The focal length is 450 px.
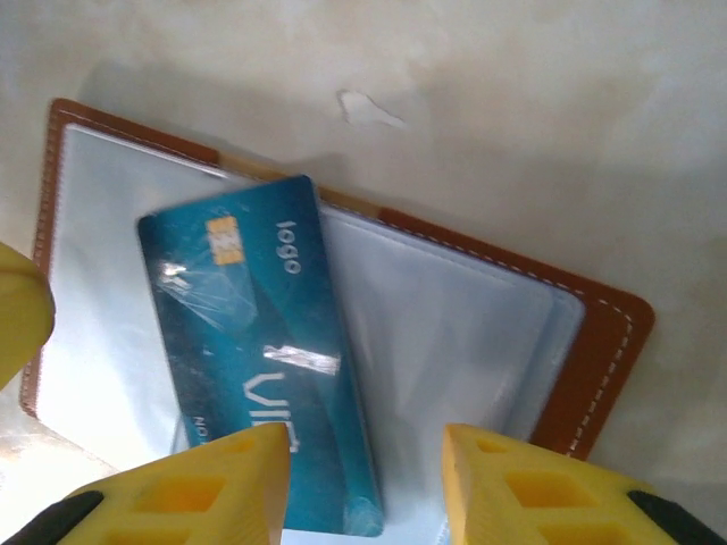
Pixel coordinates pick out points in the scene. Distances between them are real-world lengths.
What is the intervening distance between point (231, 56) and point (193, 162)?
0.028 meters

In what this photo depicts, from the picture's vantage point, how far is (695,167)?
0.265 ft

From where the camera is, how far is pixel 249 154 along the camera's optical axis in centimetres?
11.2

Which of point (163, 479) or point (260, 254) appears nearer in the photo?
point (163, 479)

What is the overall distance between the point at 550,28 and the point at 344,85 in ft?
0.142

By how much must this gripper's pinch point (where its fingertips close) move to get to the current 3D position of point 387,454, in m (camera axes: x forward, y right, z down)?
(0.017, 0.005, 0.008)

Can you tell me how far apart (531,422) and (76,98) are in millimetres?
149

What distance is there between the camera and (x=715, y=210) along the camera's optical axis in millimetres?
81

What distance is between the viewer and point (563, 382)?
9.4 centimetres

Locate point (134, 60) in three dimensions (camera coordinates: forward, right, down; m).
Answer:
(0.119, -0.062, -0.058)

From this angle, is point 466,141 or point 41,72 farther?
point 41,72

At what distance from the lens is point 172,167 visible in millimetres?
115

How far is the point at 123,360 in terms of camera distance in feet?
0.436

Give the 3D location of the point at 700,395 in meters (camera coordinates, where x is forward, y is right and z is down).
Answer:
(0.087, 0.066, 0.023)

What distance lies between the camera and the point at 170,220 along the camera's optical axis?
11.2 centimetres

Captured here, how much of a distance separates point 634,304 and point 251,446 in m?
0.078

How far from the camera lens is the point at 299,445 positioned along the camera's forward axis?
10.9cm

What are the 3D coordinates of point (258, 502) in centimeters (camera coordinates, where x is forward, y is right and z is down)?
(6.9, -1.6, 3.5)

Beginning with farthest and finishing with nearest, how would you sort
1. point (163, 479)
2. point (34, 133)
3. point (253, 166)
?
point (34, 133) > point (253, 166) > point (163, 479)

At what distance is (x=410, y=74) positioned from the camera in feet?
0.313

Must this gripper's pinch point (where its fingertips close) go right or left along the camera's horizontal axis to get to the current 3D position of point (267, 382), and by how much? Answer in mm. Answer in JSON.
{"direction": "left", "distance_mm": 24}

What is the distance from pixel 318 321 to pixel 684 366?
0.246 ft

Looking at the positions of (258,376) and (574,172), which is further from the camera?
(258,376)

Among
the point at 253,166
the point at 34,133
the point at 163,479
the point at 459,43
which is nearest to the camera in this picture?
the point at 163,479

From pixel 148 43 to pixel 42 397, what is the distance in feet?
0.396

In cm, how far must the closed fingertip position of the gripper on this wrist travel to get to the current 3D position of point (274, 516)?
2.3

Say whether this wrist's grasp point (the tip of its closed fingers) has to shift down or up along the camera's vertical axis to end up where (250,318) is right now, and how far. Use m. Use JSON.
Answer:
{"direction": "up", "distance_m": 0.025}
